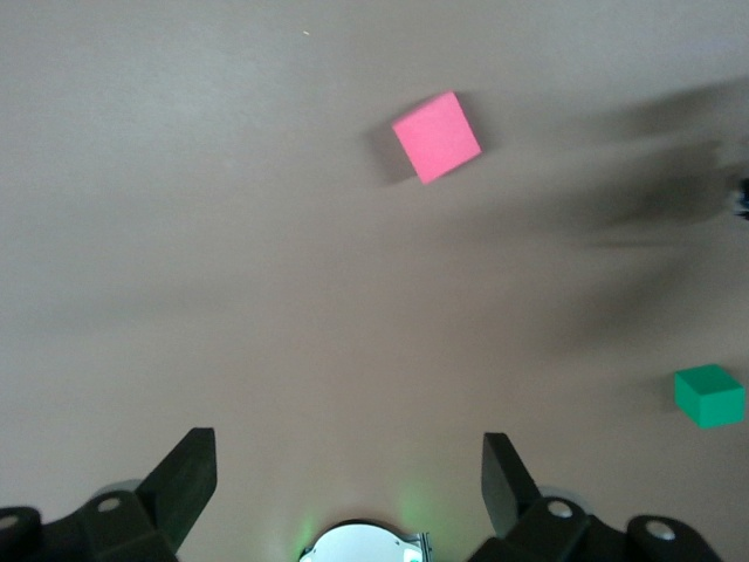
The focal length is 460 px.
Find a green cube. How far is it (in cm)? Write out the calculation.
Pixel: (707, 396)
Edge pixels: (704, 365), (716, 426)
Apparent size = √((716 − 704)² + (426 − 365)²) = 62 px
Real size ≈ 7.1 cm
Distance = focal length × real size ÷ apparent size = 460 × 7.1 ÷ 62 = 52.7 cm
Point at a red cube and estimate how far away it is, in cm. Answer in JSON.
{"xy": [437, 137], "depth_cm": 40.5}
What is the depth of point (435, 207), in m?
0.486
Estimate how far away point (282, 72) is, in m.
0.436
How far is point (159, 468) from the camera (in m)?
0.122
